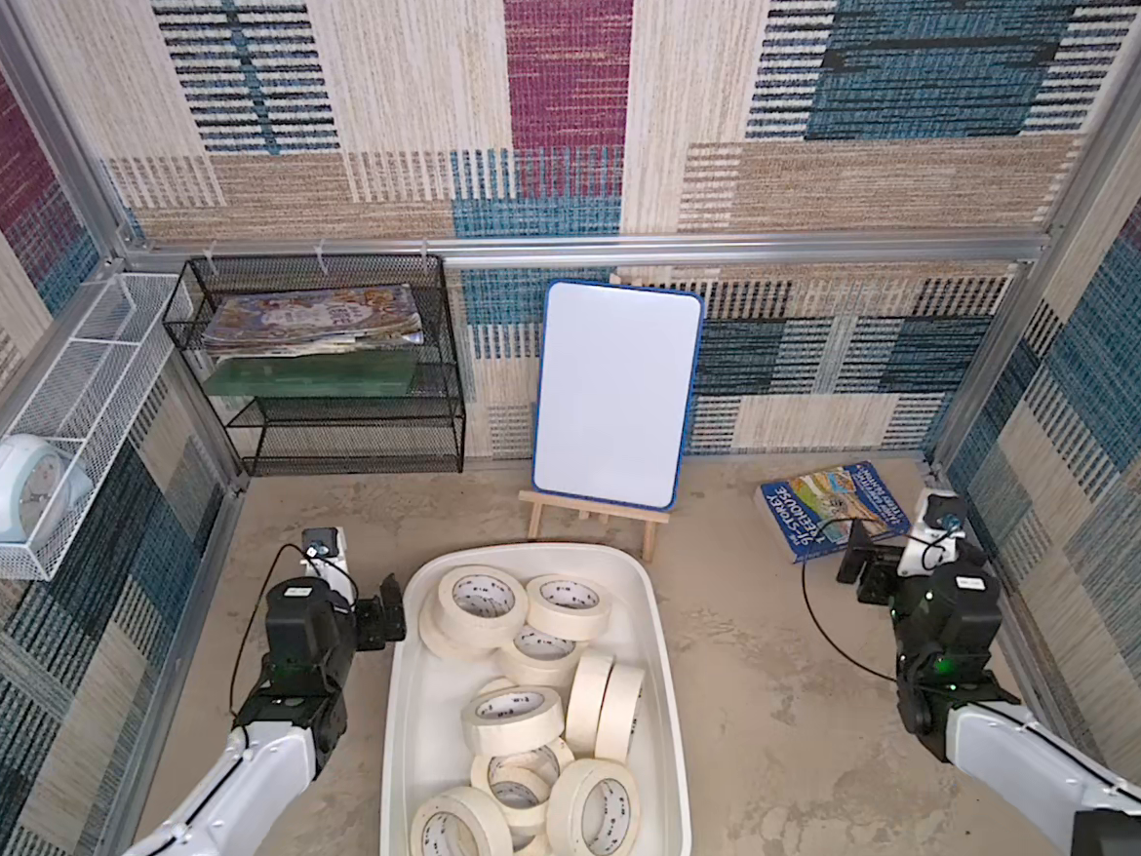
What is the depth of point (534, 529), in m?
1.125
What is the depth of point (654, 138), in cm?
87.7
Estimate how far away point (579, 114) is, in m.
0.854
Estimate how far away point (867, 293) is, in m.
1.055
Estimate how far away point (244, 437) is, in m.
1.218
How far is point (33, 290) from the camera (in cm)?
81.5
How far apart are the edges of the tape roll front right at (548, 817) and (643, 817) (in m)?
0.122
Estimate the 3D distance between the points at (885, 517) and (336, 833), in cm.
88.2
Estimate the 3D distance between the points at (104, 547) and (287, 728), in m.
0.493
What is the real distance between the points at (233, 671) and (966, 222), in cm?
104.4
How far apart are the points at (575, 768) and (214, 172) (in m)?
0.824
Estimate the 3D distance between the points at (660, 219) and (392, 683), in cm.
67.7
